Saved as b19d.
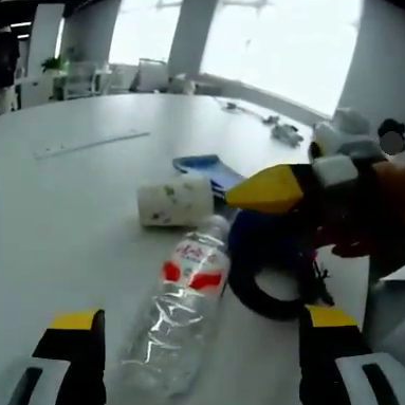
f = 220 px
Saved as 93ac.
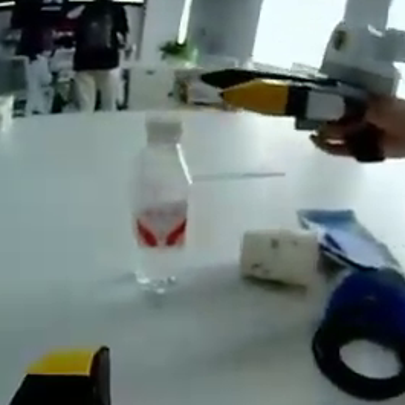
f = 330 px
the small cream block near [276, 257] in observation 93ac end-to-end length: 8.8 centimetres
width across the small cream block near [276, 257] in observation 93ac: 6.0 centimetres
